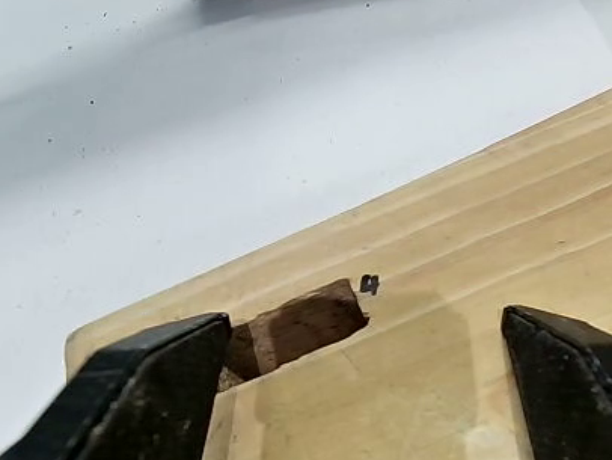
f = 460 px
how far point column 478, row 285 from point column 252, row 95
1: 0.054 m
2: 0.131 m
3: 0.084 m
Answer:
2: 0.131 m
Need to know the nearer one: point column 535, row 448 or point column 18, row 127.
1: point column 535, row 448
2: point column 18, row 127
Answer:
1: point column 535, row 448
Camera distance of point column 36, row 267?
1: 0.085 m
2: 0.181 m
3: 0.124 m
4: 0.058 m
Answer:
2: 0.181 m
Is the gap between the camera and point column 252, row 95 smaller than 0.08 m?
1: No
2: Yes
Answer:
1: No
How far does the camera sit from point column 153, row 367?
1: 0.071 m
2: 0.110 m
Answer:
1: 0.071 m
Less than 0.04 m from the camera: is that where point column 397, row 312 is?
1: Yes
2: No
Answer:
2: No
